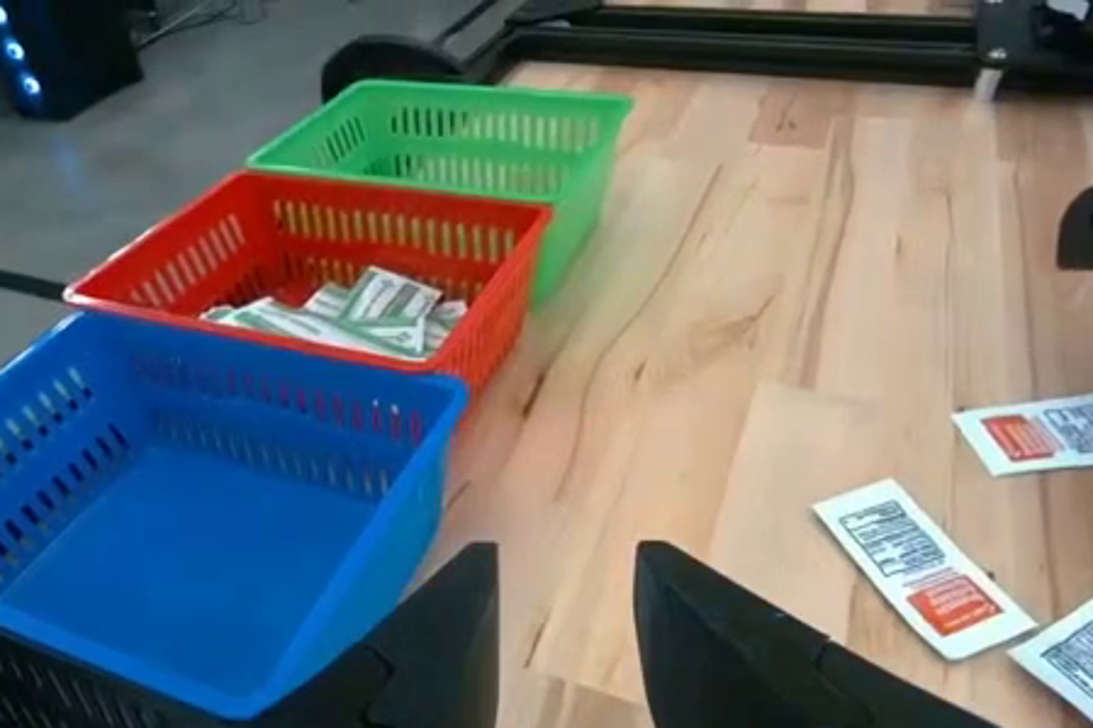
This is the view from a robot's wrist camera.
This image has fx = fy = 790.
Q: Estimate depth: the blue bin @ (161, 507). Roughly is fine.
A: ~28cm
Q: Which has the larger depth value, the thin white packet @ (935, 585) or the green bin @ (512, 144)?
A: the green bin
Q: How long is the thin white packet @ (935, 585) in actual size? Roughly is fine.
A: ~6cm
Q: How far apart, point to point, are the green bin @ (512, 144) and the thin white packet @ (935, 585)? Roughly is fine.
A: ~29cm
